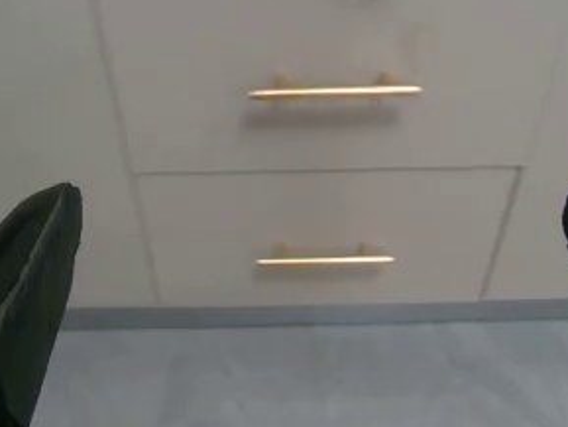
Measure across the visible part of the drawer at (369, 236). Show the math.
Physical span ≈ 40.3 cm
Edge pixels: (151, 241), (493, 234)
Span in the image = √((493 - 151)² + (241 - 234)²) = 342 px
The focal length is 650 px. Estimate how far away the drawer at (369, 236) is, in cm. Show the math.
Depth = focal length · physical span / span in the image = 650 · 40.3 / 342 = 76.6 cm
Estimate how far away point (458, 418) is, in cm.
76.5
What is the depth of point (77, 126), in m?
0.64
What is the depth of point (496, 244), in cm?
78.1
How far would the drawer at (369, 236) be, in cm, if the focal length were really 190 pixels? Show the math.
Depth = focal length · physical span / span in the image = 190 · 40.3 / 342 = 22.4 cm
